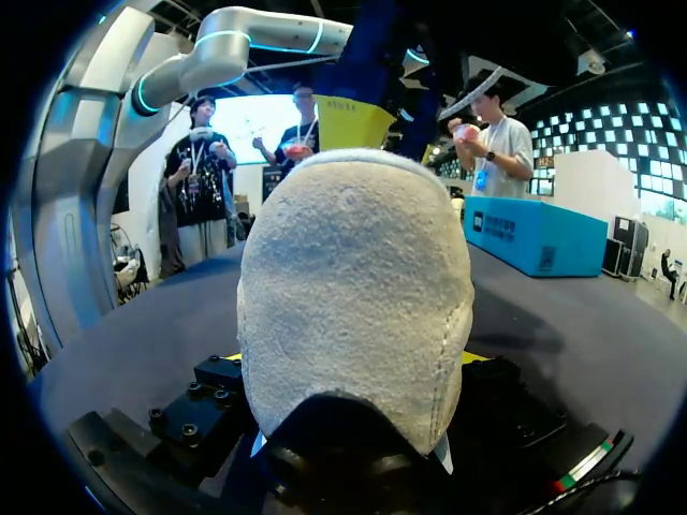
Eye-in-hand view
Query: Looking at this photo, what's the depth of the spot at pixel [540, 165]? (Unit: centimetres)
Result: About 419.5cm
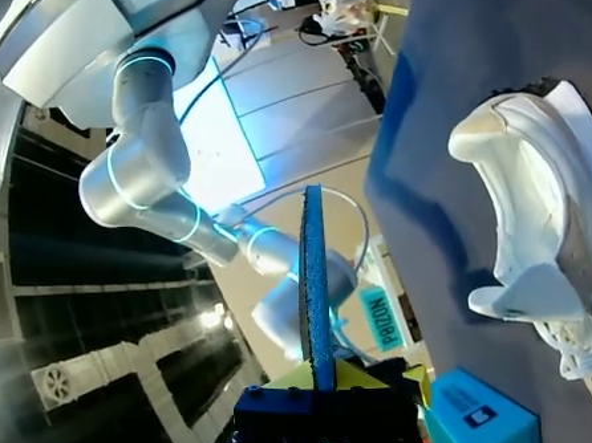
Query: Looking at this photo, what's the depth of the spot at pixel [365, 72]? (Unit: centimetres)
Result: About 228.0cm
